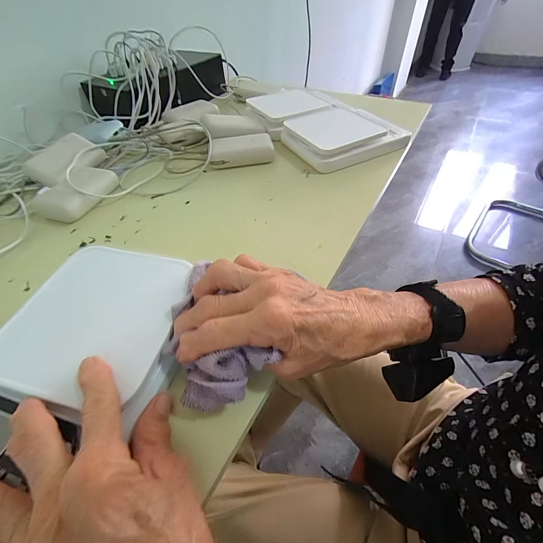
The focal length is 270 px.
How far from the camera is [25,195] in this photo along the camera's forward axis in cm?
40.2

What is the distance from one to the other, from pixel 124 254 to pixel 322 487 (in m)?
0.405

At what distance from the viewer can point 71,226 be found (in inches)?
14.10

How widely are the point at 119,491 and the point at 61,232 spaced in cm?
33.4

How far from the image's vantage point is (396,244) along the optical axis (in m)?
1.316

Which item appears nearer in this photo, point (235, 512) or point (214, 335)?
point (214, 335)

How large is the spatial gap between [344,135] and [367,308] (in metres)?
0.434

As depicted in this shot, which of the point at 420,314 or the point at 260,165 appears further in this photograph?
the point at 260,165

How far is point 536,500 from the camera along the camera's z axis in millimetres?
170

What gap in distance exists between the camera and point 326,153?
1.283ft

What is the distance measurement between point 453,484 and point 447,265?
1.127 m

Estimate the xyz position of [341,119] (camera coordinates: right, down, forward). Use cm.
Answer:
(12.8, -27.8, 50.2)

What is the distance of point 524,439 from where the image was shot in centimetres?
20.2

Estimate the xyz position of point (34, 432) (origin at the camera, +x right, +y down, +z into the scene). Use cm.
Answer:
(-13.2, 9.0, 15.3)

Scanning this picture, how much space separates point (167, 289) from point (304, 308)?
0.125 meters

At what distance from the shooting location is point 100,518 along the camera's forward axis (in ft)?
0.392

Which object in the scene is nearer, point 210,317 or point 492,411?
point 210,317

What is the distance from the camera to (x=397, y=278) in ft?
3.851

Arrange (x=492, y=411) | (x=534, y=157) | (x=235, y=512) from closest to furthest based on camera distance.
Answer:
1. (x=492, y=411)
2. (x=235, y=512)
3. (x=534, y=157)

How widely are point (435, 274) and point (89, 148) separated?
4.124 ft

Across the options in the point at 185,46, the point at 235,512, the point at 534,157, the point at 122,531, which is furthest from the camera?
the point at 534,157

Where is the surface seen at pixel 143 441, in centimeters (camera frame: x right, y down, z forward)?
(-8.0, 10.6, 17.1)

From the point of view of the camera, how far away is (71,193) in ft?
1.184
